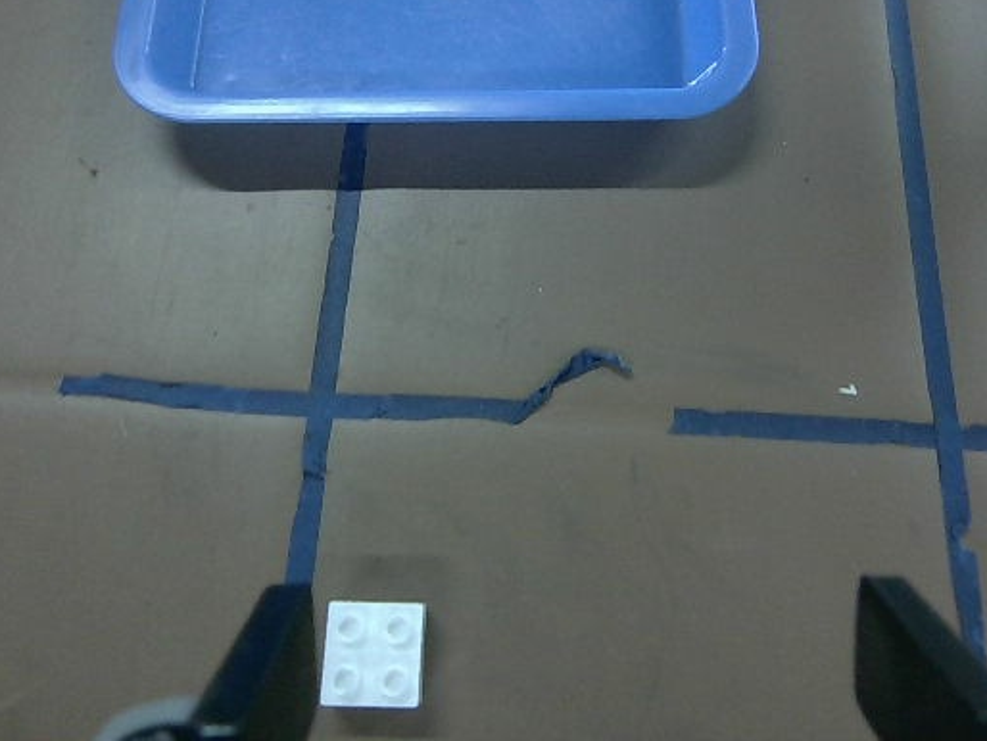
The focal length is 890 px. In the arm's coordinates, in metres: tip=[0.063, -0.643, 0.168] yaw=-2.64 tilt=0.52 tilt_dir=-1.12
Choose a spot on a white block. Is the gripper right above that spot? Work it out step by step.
White block: pixel (377, 640)
Going straight down, the gripper lands at: (540, 635)
Offset right in the picture ≈ -0.054 m
Offset up in the picture ≈ -0.001 m
Picture right, in the arm's axes = (cos(yaw), sin(yaw)) = (cos(-2.64), sin(-2.64)) = (-0.877, -0.481)
Picture up, in the arm's axes = (-sin(yaw), cos(yaw)) = (0.481, -0.877)
Move = offset right * picture right + offset up * picture up = -0.054 * (-0.877, -0.481) + (-0.001) * (0.481, -0.877) = (0.047, 0.027) m
Goal = tip + move = (0.063, -0.643) + (0.047, 0.027) = (0.110, -0.616) m
Distance to move = sqrt(0.047^2 + 0.027^2) = 0.054 m
Lined up (within 0.02 m)? 0.054 >= 0.02, so no
